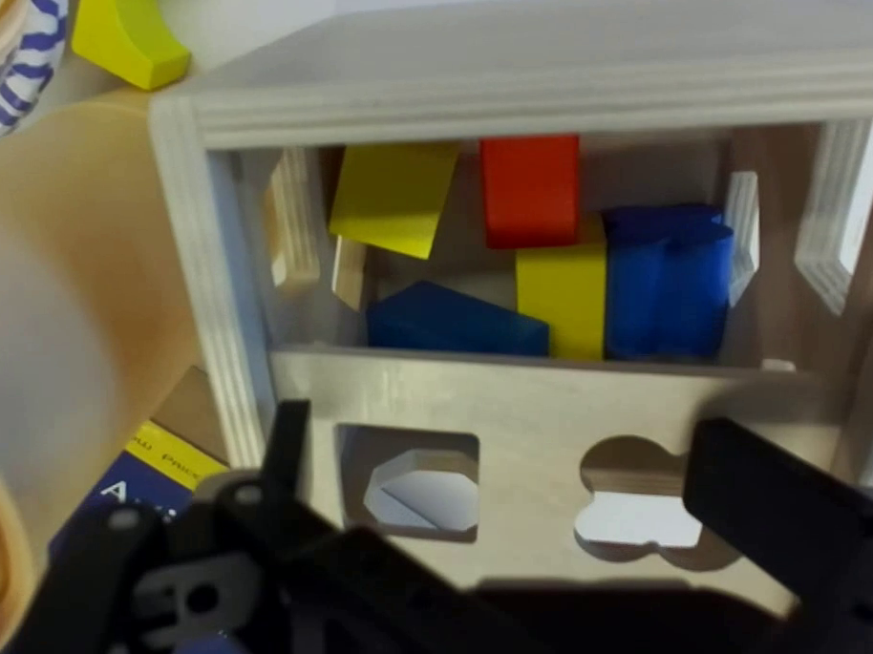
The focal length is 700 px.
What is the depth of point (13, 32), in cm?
25.5
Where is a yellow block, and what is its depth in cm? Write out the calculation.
Pixel: (395, 175)
Endpoints: (340, 176), (445, 202)
Size in pixels = √((445 − 340)² + (202 − 176)²) = 108 px
Actual size ≈ 2.9 cm
Depth = focal length × actual size ÷ size in pixels = 700 × 2.9 ÷ 108 = 18.8 cm
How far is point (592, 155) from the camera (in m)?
0.243
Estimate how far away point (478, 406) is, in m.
0.159
